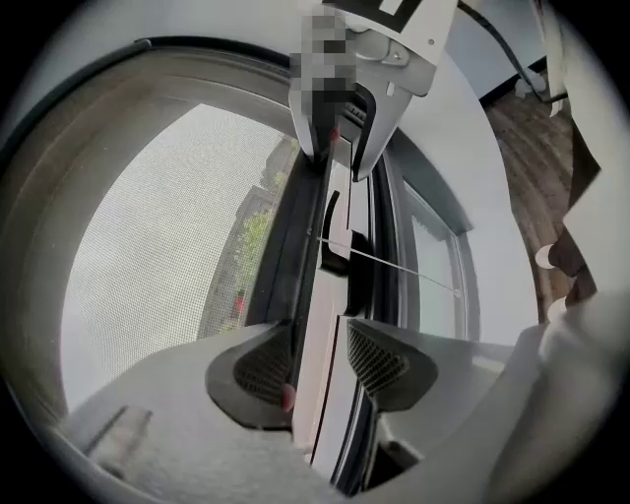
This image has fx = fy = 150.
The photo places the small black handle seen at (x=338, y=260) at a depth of 7.1 inches.
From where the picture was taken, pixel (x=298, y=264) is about 4.3 inches away.
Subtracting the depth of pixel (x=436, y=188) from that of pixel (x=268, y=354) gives -16.6 inches.
